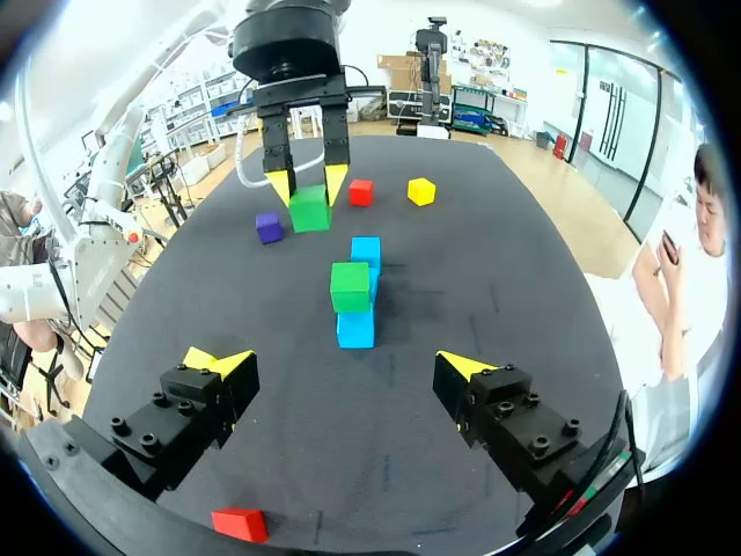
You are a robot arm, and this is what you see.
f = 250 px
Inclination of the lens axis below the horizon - 50 deg
